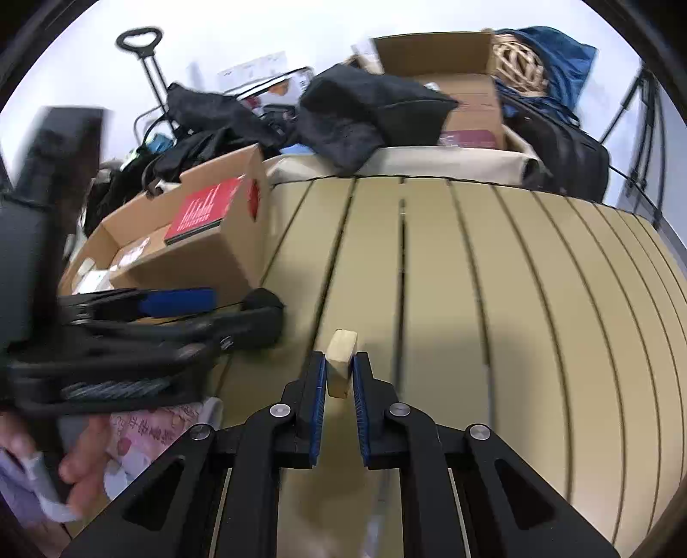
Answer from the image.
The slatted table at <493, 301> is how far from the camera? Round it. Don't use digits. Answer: Seventeen centimetres.
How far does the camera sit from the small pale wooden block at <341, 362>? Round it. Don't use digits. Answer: Eleven centimetres.
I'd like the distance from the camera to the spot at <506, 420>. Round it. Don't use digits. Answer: Twelve centimetres.
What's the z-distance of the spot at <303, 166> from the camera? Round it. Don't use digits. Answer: Thirty-four centimetres.
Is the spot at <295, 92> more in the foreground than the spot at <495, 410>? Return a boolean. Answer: False
